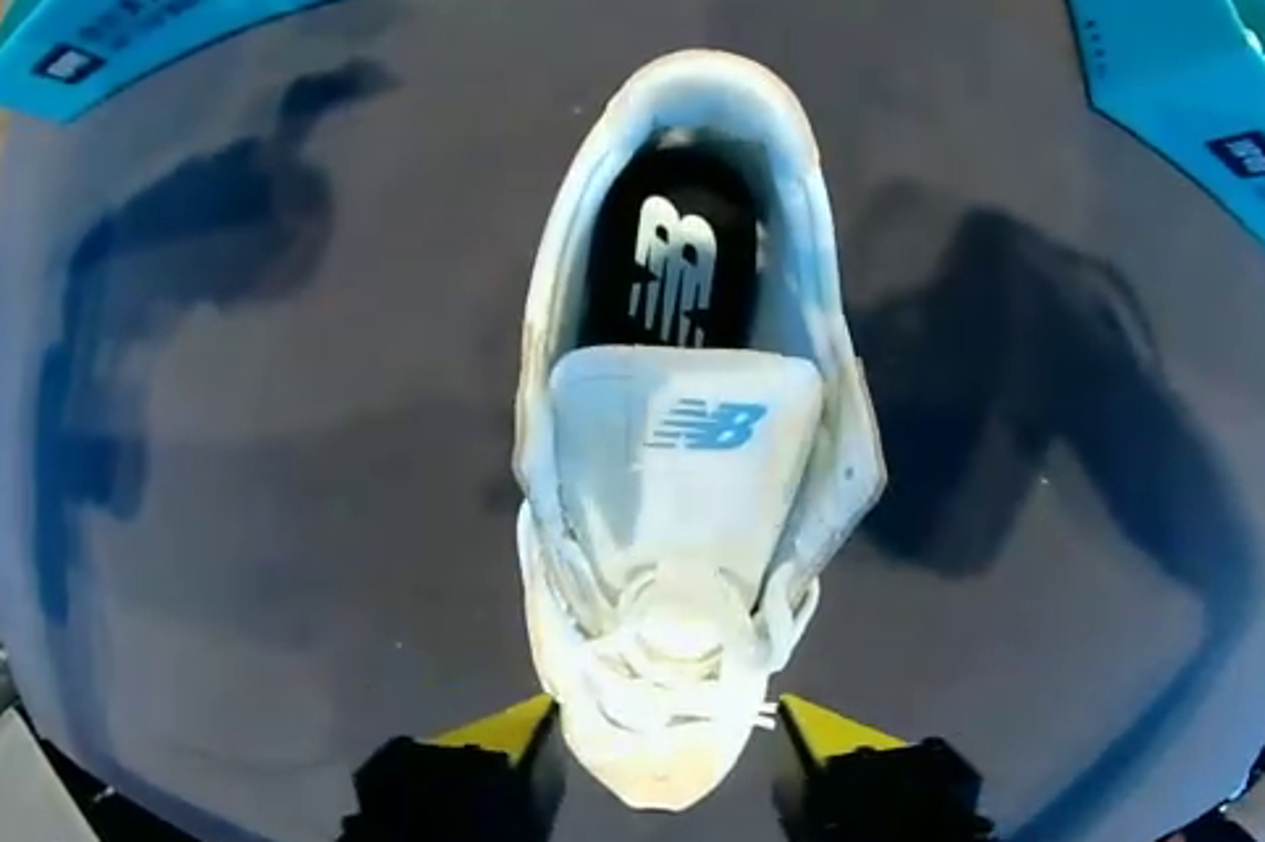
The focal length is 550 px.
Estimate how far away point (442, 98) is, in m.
0.195
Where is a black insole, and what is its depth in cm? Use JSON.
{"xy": [670, 274], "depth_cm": 18.3}
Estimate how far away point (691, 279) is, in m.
0.184
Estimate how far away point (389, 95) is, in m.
0.191
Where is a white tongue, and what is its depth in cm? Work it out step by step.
Location: (681, 444)
Endpoints: (558, 461), (799, 480)
Apparent size = √((799 - 558)² + (480 - 461)²) = 242 px
Actual size ≈ 6.1 cm
Depth = focal length · actual size / apparent size = 550 · 6.1 / 242 = 13.9 cm
